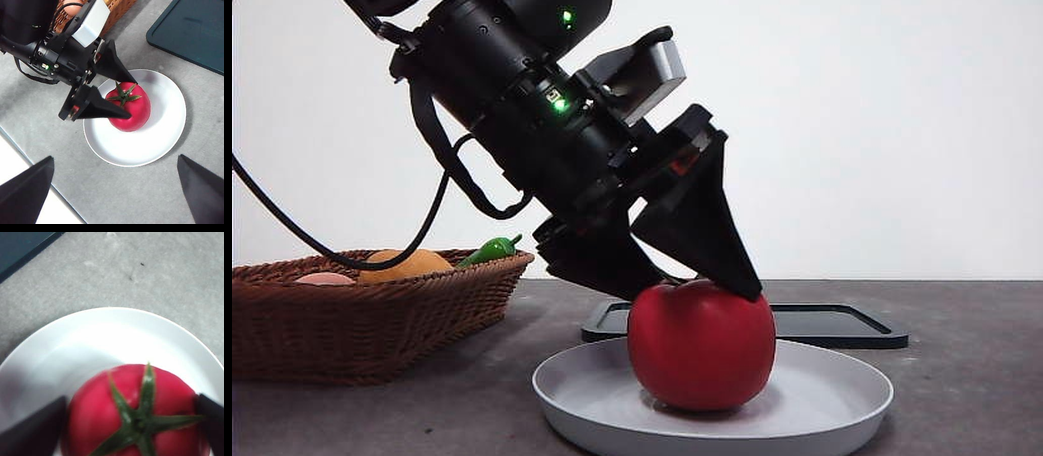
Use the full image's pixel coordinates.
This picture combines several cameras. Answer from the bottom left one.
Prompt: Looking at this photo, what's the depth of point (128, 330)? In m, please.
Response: 0.195 m

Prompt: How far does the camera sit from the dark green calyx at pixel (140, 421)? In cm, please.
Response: 10.3 cm

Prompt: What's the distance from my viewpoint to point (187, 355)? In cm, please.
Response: 19.5 cm

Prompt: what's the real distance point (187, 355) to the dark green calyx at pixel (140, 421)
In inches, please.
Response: 4.3 in

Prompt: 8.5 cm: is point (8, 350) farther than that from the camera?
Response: yes

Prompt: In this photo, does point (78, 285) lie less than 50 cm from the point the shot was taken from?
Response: yes

